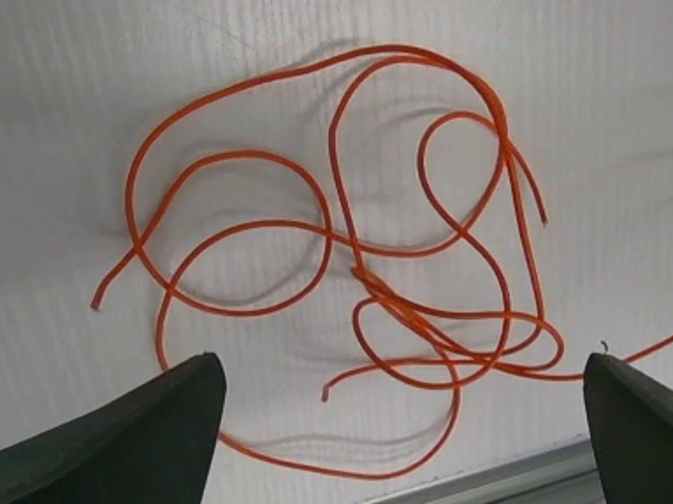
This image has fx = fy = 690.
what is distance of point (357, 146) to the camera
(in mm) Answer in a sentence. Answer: The camera sees point (357, 146) at a depth of 204 millimeters.
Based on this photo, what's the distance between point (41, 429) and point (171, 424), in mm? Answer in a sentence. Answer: The distance from point (41, 429) to point (171, 424) is 108 millimeters.
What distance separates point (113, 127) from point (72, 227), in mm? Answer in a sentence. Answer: As the crow flies, point (113, 127) to point (72, 227) is 29 millimeters.
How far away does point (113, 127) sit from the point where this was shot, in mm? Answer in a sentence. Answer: From where the picture was taken, point (113, 127) is about 186 millimeters away.
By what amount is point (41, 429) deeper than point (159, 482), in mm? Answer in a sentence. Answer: Depth-wise, point (41, 429) exceeds point (159, 482) by 94 millimeters.
